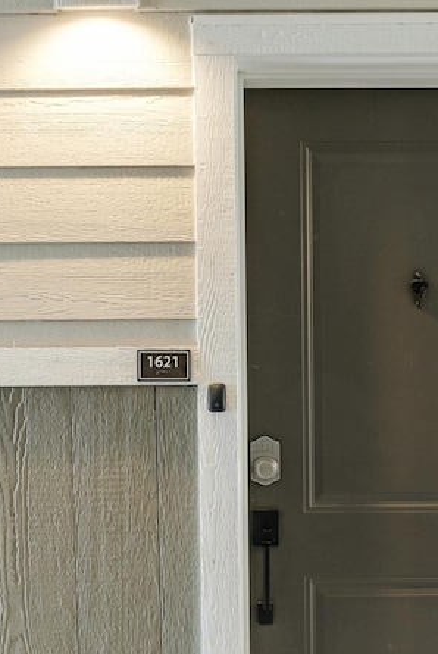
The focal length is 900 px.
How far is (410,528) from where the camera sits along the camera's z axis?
7.04 feet

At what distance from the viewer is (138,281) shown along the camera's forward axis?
2093mm

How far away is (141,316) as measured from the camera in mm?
2088

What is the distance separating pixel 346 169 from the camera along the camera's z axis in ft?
7.19

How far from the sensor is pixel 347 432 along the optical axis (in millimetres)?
2163

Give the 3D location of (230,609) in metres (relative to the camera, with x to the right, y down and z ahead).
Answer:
(0.02, 0.65, 2.03)

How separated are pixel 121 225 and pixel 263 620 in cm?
99

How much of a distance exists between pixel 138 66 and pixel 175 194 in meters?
0.30

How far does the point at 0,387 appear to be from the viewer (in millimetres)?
2091

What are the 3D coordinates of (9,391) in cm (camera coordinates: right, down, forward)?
(-48, 15, 210)

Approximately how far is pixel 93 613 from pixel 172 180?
3.34 feet

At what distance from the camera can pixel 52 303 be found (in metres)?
2.09

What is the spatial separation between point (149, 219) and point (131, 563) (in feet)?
2.60

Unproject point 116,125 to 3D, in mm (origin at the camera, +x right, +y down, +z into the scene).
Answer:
(-229, -450, 2111)

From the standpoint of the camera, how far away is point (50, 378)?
2.07m

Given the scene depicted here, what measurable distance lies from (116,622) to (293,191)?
3.60 feet

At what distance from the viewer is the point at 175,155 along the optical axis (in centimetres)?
210

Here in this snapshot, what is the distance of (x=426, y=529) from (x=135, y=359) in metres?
0.81
